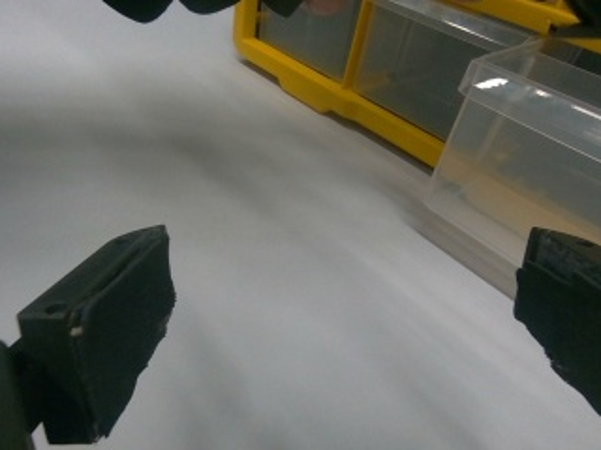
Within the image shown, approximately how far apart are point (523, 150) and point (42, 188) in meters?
0.24

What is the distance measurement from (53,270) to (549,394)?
0.22 metres

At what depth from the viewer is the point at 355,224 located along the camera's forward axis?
24.0cm

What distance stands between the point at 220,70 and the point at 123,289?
0.34m

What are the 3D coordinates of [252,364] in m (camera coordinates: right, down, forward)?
(-0.019, 0.055, 0.161)

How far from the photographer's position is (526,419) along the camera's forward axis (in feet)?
0.54

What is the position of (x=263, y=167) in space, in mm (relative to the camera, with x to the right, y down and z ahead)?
(-24, -38, 267)

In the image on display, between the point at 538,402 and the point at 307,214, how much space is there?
0.14 meters

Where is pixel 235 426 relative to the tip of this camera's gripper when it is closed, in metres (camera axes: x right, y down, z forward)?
(-0.032, 0.064, 0.030)

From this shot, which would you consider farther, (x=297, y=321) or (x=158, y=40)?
(x=158, y=40)

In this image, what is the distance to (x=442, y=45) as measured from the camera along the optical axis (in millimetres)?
261

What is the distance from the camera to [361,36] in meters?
0.30

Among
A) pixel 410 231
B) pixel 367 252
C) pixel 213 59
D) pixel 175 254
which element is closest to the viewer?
pixel 175 254

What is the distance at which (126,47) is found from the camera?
0.38 meters

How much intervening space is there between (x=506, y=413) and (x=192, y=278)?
145 mm

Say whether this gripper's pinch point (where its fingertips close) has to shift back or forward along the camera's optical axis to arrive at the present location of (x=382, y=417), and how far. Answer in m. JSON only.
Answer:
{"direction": "forward", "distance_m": 0.042}

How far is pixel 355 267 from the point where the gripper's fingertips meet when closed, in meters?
0.10

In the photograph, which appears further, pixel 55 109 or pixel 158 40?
pixel 158 40

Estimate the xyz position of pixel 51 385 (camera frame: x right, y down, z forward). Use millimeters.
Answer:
(-40, 26, 65)

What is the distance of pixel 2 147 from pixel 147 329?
0.22 metres

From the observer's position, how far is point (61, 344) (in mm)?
63

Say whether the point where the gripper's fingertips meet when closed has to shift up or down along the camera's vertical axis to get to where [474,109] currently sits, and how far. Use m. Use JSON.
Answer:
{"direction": "up", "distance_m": 0.058}

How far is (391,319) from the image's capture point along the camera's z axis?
0.625ft

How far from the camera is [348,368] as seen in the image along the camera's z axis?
16.7 centimetres

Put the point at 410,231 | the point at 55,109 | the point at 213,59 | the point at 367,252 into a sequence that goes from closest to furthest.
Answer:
the point at 367,252 → the point at 410,231 → the point at 55,109 → the point at 213,59

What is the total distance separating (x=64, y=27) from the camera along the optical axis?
1.286 feet
